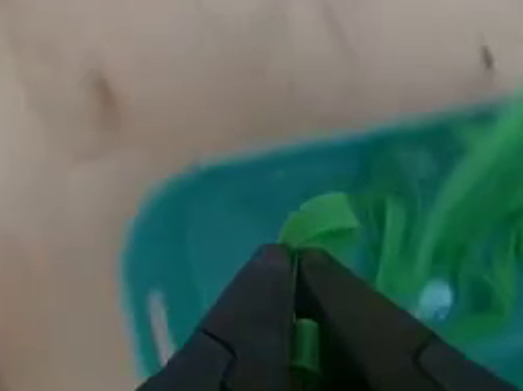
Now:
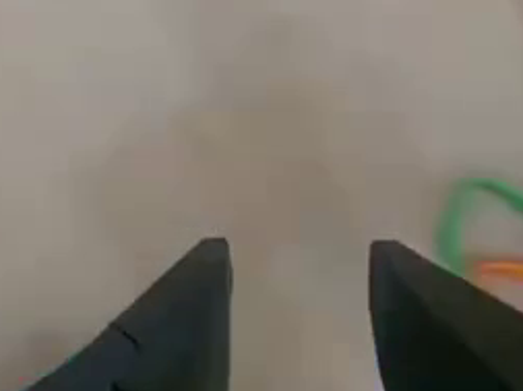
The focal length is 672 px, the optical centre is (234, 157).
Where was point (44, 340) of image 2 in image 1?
[491, 58]
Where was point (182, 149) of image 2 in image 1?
out of view
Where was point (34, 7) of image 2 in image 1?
out of view
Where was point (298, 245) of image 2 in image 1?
out of view
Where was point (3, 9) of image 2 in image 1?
out of view
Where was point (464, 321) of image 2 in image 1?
on the gripper
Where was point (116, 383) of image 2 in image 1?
on the gripper
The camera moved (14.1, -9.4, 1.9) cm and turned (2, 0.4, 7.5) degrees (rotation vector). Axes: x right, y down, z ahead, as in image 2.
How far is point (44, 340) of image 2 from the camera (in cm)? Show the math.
Match in image 1: (491, 58)
Lens distortion: small
With the camera's turn undone = (491, 58) rotated by (-2, -0.4, -7.5) degrees = (471, 50)
Disparity in x = 471 - 44 = 427 px
Pixels from centre = 471 - 234 = 237 px
Depth = (focal length × move right - pixels from centre × move ahead) / disparity = (672 × 14.1 - 237 × 1.9) / 427 = (9475.2 - 450.3) / 427 = 9024.9 / 427 = 21.1 cm
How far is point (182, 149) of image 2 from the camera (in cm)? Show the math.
Match in image 1: out of view, so can't triangulate
Estimated depth ≈ 20.5 cm
